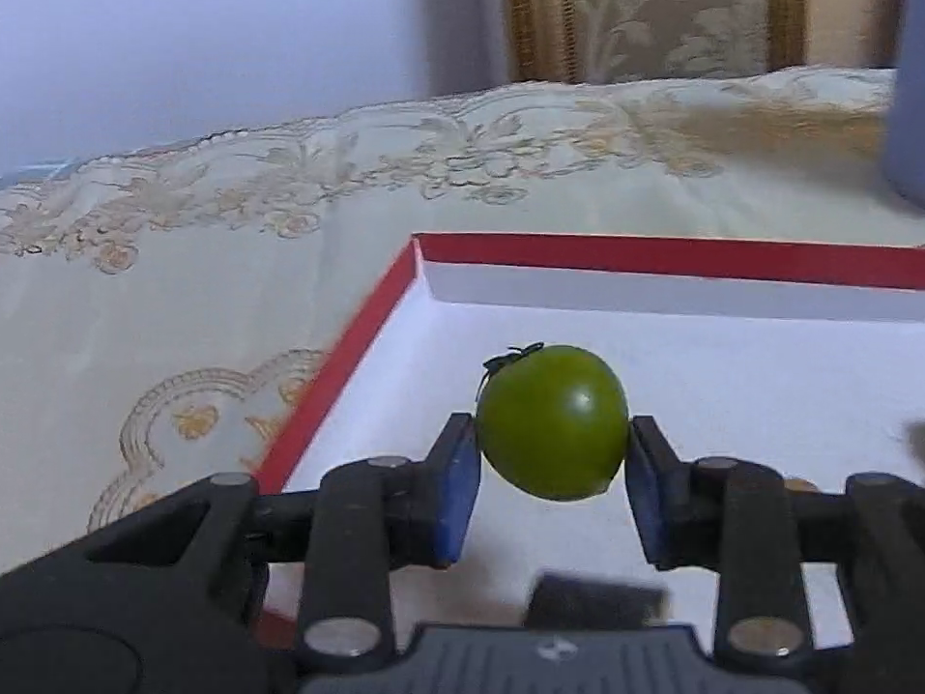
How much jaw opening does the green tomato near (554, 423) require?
1.2 in
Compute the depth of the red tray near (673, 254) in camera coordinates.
11.6 in
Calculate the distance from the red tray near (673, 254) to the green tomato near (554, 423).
6.8 in
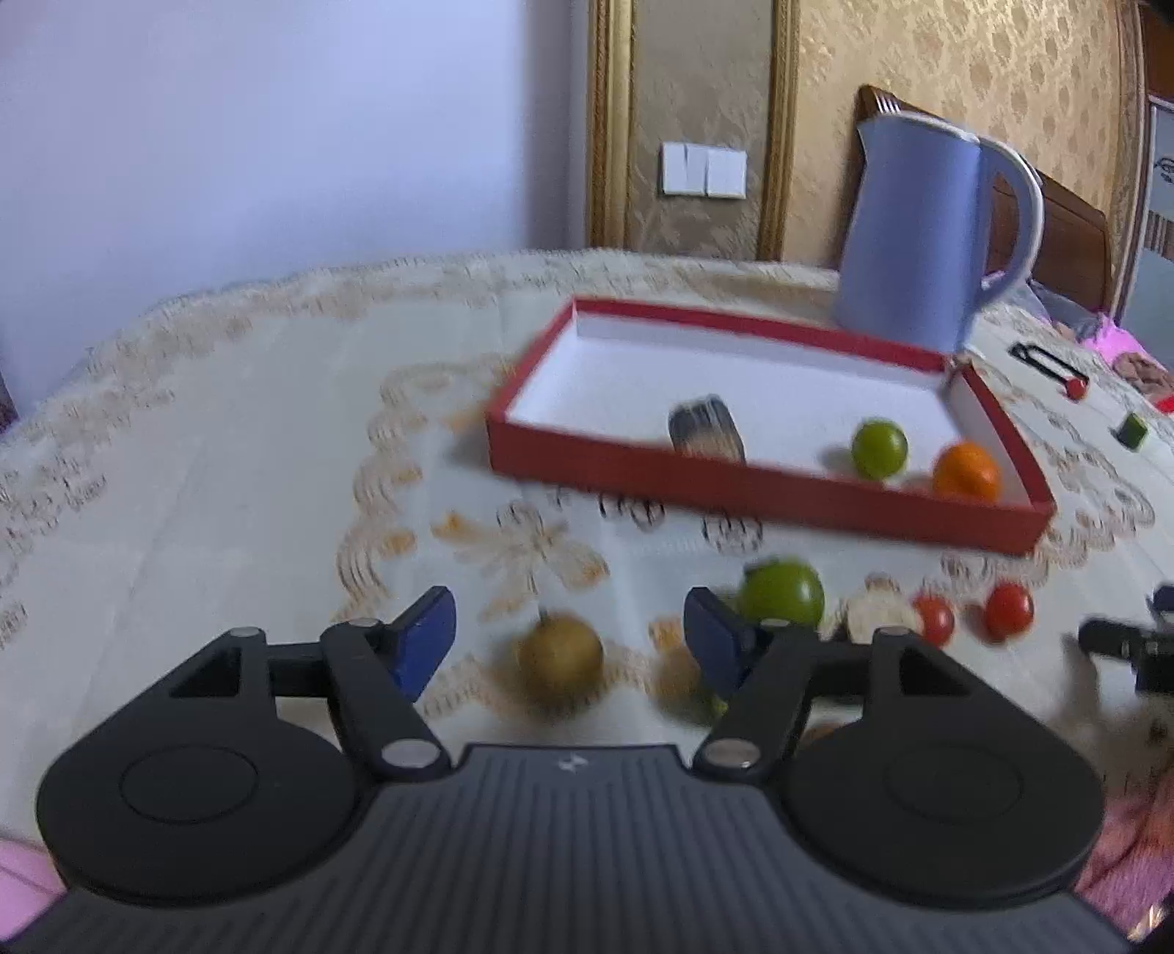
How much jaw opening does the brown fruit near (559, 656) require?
1.1 in
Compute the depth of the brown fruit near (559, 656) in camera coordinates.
6.4 in
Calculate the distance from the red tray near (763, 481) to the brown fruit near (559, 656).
5.0 in
